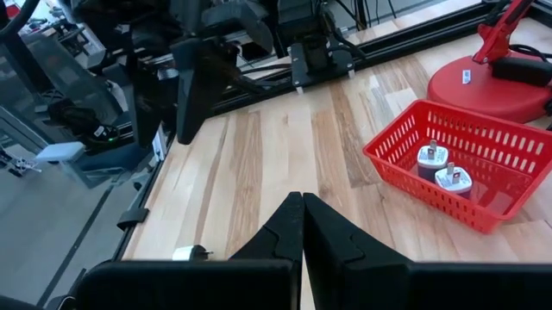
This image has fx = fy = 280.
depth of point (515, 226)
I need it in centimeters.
27 centimeters
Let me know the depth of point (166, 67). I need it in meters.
0.26 meters
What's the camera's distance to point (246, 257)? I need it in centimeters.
6 centimeters
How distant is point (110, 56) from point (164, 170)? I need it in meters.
0.34 meters
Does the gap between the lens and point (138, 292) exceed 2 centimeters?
yes
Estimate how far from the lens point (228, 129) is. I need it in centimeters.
58 centimeters
